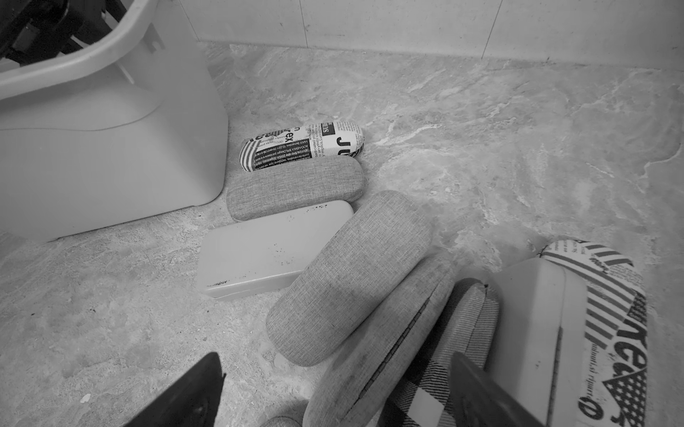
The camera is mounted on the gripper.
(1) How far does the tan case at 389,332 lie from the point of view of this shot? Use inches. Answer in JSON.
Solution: {"answer_in": 6}
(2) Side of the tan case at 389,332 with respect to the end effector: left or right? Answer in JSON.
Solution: {"answer": "right"}
